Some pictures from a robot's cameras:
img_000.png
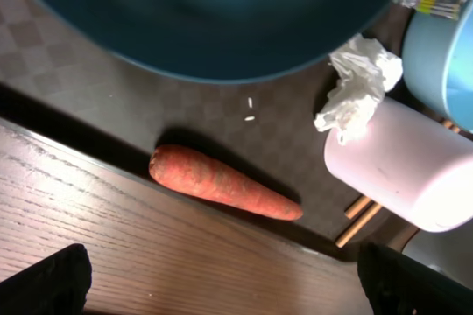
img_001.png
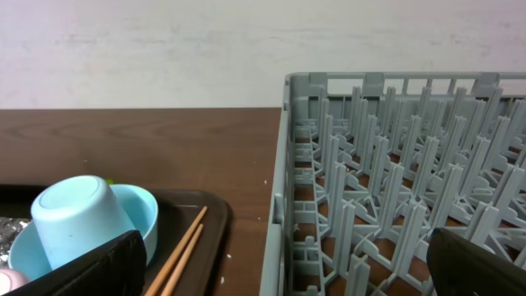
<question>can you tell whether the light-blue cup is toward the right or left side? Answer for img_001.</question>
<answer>left</answer>
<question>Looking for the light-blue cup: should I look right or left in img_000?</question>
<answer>right</answer>
